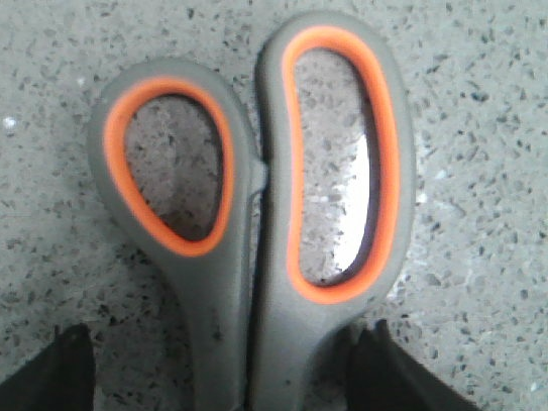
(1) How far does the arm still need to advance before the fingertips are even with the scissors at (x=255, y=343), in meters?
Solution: 0.005
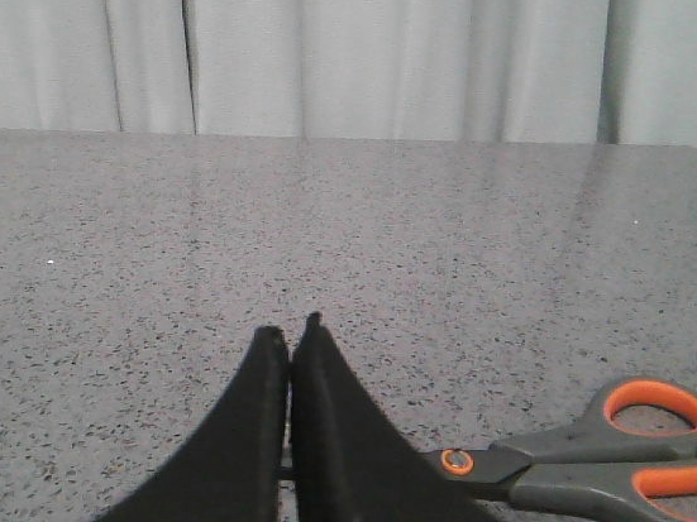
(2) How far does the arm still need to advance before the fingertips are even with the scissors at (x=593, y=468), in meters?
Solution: 0.068
